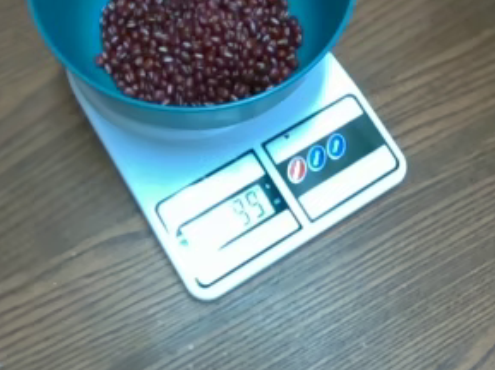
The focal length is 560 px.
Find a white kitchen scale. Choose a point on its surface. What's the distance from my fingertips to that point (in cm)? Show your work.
Where the fingertips would meet: at (250, 360), depth ≈ 9.5 cm
White kitchen scale: at (244, 187), depth ≈ 32.8 cm
Forward = object depth - fingertip depth = 32.8 - 9.5 = 23.3 cm
Right of the fingertips ≈ -0.6 cm
Down from the fingertips ≈ -2.0 cm
Total distance = sqrt(forward^2 + right^2 + down^2) = sqrt(23.3^2 + (-0.6)^2 + (-2.0)^2) = 23.4 cm
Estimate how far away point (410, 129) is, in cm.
36.7
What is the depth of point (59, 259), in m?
0.328
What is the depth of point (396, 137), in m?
0.364
